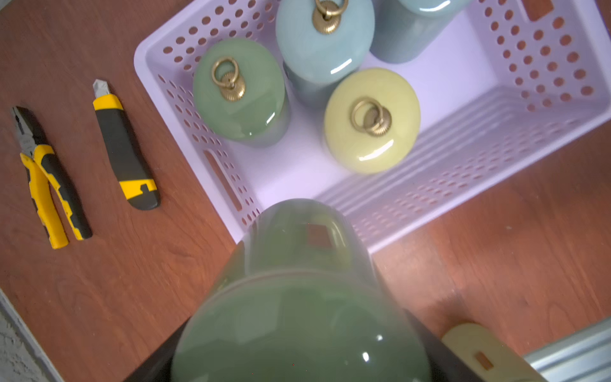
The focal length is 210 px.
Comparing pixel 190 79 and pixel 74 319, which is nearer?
pixel 190 79

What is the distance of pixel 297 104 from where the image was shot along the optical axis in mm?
264

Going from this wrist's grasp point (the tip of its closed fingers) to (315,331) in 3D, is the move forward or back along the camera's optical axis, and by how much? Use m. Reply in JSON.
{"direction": "back", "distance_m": 0.037}

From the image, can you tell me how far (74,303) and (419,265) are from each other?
50.2cm

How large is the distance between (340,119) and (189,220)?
0.237 meters

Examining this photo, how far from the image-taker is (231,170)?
0.812 ft

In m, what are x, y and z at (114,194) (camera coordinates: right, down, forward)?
(-0.258, 0.000, 0.296)

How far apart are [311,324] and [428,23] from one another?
9.06 inches

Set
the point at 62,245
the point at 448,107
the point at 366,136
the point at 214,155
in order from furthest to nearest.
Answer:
the point at 62,245 → the point at 448,107 → the point at 214,155 → the point at 366,136

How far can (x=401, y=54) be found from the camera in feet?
0.755

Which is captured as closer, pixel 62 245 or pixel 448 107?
pixel 448 107

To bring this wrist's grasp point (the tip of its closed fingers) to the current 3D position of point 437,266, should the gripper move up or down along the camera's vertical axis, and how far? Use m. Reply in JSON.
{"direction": "down", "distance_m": 0.037}

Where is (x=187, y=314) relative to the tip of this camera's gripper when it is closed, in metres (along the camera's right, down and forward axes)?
(-0.166, 0.112, 0.215)

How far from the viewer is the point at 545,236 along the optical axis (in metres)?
0.265

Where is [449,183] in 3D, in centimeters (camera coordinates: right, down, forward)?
(15.2, -1.1, 21.8)

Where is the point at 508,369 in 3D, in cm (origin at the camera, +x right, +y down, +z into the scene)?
(20.7, 16.4, 21.3)

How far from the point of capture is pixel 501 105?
0.248 m

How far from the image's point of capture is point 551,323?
277 millimetres

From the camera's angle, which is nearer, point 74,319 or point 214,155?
point 214,155

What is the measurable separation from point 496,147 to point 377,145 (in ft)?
0.514

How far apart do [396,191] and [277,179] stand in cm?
15.3

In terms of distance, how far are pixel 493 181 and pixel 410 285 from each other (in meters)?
0.161

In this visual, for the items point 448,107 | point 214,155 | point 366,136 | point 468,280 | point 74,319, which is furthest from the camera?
point 74,319

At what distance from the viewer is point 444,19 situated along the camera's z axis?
0.177 metres

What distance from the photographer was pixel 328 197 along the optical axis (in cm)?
27.5

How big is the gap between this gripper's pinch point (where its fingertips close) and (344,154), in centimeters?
12.7

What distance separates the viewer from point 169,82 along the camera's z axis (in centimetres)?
21.7
